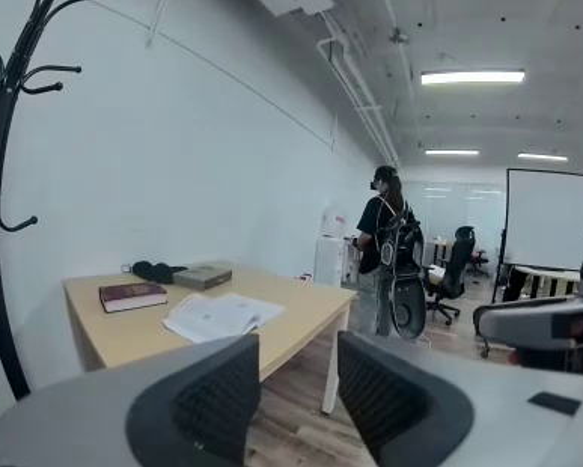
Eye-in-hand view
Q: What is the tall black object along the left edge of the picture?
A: A coat rack
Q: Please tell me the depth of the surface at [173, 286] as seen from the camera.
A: ~0.94 meters
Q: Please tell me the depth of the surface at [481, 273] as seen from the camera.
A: ~4.40 meters
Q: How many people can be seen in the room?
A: There is one person in the room.
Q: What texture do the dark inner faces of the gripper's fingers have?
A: They have a ridged, grid-like texture.
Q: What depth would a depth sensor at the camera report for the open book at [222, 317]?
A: ~0.63 meters
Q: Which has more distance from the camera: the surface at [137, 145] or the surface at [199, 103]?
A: the surface at [199, 103]
